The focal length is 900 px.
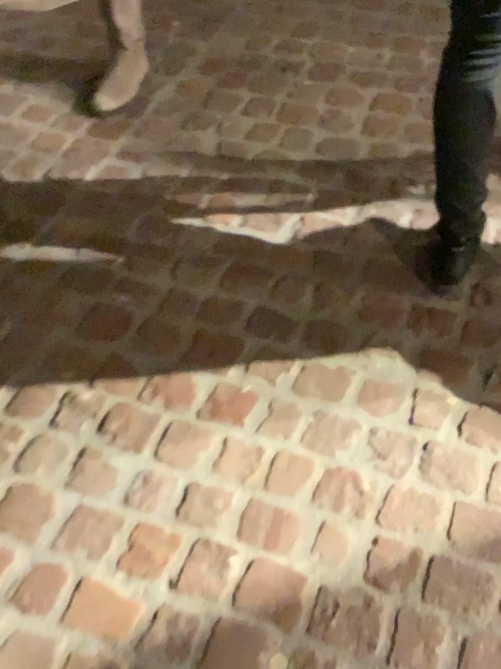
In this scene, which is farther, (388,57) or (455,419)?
(388,57)

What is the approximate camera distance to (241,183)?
2.13m

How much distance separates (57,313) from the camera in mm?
1848

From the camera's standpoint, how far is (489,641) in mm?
1309

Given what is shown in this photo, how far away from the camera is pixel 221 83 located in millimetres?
2448

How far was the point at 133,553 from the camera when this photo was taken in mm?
1449

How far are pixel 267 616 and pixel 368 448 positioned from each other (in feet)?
1.16

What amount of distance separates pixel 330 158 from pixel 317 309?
1.74 ft

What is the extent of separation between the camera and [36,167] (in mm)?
2205

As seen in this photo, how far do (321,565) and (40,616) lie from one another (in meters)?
0.44

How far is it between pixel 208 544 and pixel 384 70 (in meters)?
1.52

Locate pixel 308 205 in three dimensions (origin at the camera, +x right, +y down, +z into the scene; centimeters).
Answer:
(13, -30, 206)

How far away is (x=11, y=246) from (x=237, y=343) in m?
0.60

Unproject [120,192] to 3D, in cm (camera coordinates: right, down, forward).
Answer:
(-31, -34, 213)

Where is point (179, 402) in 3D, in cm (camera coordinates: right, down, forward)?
(-13, 12, 166)

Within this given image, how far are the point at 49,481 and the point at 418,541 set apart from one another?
0.63 meters

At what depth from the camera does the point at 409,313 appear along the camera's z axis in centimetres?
178

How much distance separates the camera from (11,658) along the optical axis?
1342 mm

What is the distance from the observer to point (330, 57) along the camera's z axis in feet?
8.25
